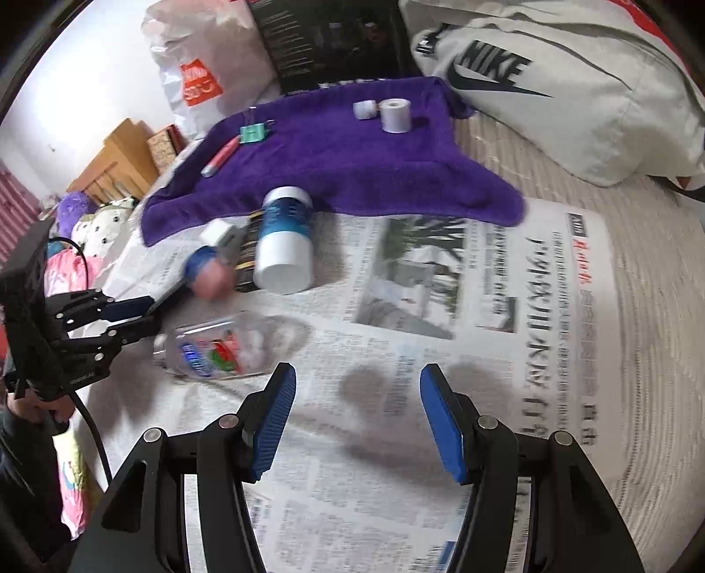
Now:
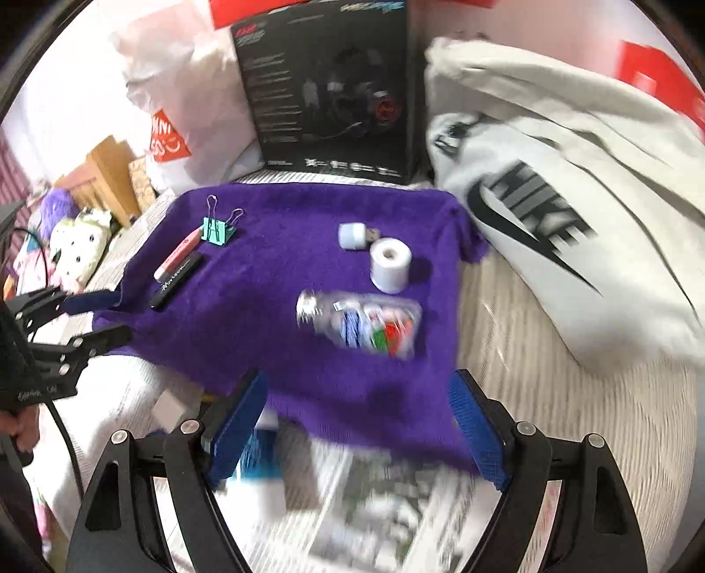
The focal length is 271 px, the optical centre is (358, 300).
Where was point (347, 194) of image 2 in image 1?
[355, 88]
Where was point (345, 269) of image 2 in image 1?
[362, 130]
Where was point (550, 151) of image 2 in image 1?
[494, 31]
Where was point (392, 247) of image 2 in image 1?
[394, 101]
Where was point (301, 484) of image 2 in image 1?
[341, 253]
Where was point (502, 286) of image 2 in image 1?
[488, 129]
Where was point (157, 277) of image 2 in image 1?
[205, 172]
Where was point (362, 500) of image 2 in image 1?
[401, 254]
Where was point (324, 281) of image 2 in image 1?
[347, 139]
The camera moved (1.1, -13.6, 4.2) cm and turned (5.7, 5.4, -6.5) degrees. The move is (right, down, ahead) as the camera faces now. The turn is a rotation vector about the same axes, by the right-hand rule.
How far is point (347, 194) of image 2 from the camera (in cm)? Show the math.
Match in image 1: (355, 88)
Lens distortion: too large to triangulate
Depth by eye ≈ 25.1 cm
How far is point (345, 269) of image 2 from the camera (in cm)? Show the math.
Match in image 1: (362, 130)
Lens distortion: too large to triangulate
Depth by eye ≈ 23.2 cm
